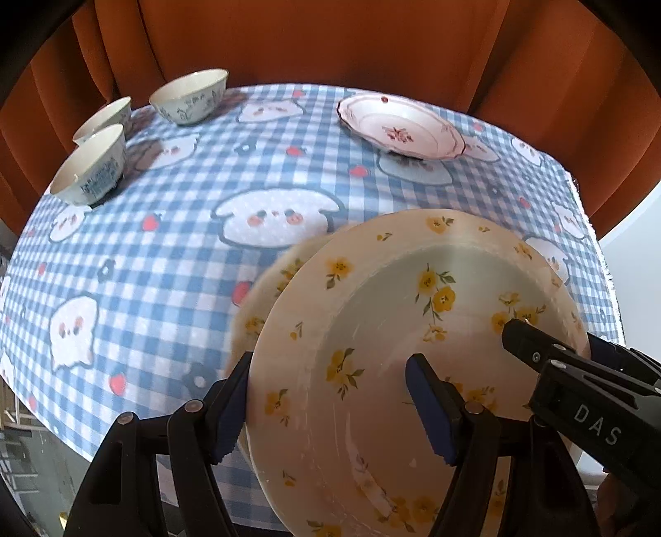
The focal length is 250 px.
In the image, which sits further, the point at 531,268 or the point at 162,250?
the point at 162,250

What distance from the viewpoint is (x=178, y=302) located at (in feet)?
0.582

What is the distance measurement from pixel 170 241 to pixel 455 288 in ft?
0.768

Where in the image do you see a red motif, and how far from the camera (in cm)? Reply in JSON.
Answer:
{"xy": [400, 128], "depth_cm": 30.0}

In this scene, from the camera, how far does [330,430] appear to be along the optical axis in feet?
0.308

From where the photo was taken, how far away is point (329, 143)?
274mm

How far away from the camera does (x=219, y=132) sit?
0.273m

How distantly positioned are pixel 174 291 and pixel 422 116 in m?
0.392

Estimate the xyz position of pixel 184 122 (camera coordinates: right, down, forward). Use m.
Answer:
(-0.212, -0.239, 0.260)

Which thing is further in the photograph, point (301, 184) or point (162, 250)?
point (301, 184)

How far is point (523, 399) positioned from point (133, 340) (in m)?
0.281

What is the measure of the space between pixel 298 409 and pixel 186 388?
11.7cm

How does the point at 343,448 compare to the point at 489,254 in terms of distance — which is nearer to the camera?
the point at 343,448

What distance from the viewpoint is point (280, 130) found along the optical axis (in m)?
0.280

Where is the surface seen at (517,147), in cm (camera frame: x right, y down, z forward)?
(36.8, -28.3, 34.8)

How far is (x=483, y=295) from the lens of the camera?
0.128 m

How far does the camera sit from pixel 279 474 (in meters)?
0.076

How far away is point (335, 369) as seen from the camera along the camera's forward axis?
10.5cm
